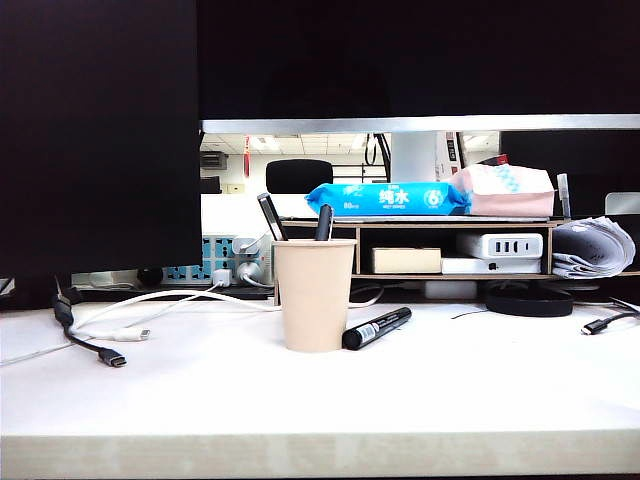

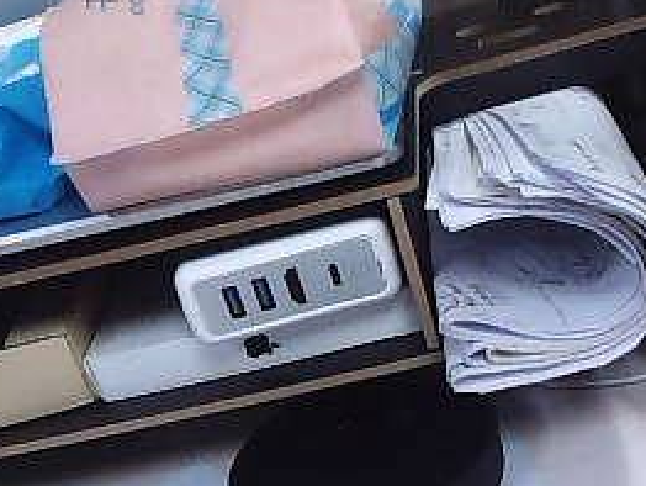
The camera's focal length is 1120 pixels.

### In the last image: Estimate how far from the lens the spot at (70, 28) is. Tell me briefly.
From where the picture was taken, the spot at (70, 28) is about 38.0 cm away.

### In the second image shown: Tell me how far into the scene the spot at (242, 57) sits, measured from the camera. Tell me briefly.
Looking through the camera, the spot at (242, 57) is about 36.6 cm away.

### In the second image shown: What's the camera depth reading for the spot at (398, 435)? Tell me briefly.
The estimated depth of the spot at (398, 435) from the camera is 39.9 cm.

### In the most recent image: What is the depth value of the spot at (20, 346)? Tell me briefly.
The distance from the camera to the spot at (20, 346) is 42.1 cm.

